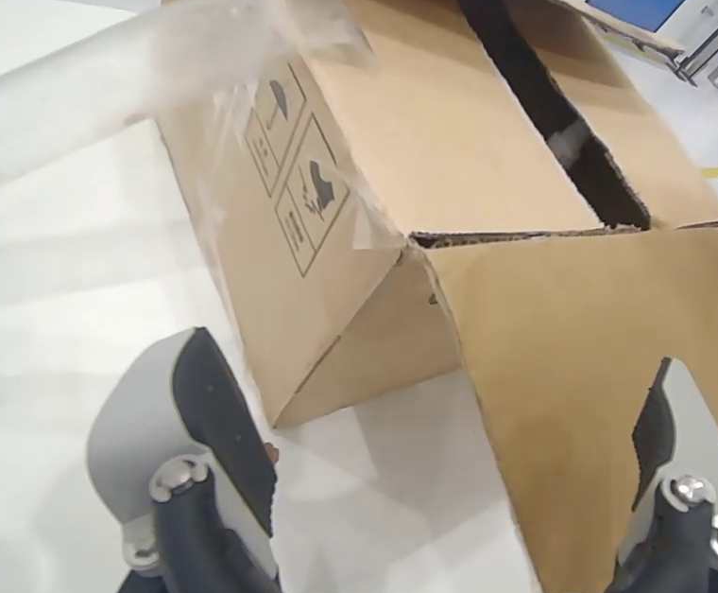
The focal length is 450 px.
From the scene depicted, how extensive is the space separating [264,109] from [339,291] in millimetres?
79

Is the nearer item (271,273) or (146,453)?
(146,453)

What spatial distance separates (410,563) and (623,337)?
171mm

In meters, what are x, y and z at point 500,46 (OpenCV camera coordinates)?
(0.092, -0.164, 0.296)

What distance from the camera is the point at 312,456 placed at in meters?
0.250

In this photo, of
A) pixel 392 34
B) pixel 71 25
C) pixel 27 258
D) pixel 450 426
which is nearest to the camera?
pixel 392 34

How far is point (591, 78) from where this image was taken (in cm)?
29.0

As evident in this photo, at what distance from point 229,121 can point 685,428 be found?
8.32 inches

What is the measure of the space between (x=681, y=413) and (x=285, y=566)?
0.197m

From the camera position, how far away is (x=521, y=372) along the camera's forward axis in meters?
0.130

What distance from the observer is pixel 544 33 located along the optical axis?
300mm

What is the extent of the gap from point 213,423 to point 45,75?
0.445 ft

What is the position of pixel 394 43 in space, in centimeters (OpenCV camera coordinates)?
(1.4, -10.3, 19.1)

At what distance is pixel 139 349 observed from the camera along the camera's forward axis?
0.812 feet

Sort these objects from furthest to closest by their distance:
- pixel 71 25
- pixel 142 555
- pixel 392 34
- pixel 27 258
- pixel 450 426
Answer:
pixel 71 25 > pixel 450 426 > pixel 27 258 > pixel 392 34 > pixel 142 555

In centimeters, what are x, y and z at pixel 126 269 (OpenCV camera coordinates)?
(-12.6, -1.4, 26.9)

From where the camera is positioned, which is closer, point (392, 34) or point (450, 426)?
point (392, 34)

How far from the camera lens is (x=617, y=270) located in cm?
16.9

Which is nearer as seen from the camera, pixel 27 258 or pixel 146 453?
pixel 146 453

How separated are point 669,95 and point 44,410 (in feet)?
16.455

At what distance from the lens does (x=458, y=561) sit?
247 mm

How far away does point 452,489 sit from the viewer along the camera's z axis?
0.271 m

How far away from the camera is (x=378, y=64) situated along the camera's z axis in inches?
6.89
